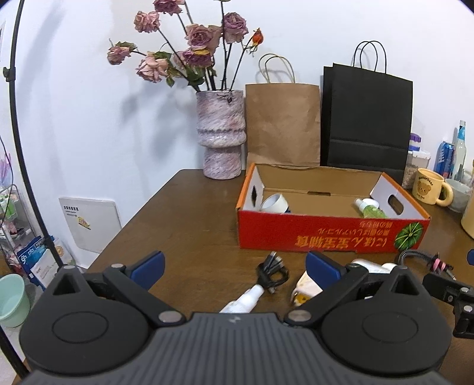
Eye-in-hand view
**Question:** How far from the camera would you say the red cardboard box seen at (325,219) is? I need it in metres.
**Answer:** Approximately 0.293 metres.

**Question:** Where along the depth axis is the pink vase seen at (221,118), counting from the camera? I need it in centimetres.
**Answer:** Close to 52.5 centimetres.

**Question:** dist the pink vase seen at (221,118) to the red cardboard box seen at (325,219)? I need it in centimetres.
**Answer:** 36.4 centimetres

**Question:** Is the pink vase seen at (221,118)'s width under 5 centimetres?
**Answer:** no

